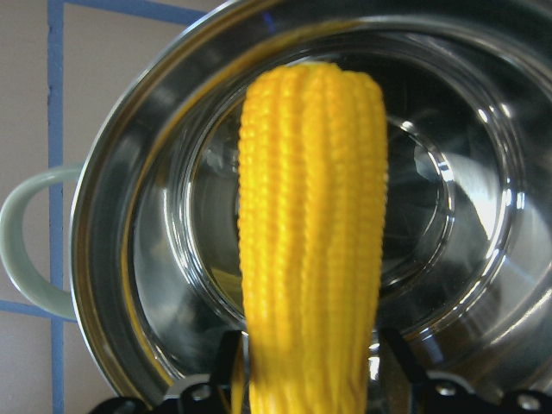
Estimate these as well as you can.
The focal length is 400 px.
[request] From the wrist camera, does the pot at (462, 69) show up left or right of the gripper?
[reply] To reach the pot at (462, 69), the hand has to go right.
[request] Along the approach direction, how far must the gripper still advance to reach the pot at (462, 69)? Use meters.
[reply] Along the tool axis, the pot at (462, 69) sits beyond the tool tip by 0.047 m.
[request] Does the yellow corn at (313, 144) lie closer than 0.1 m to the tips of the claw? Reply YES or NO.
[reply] YES
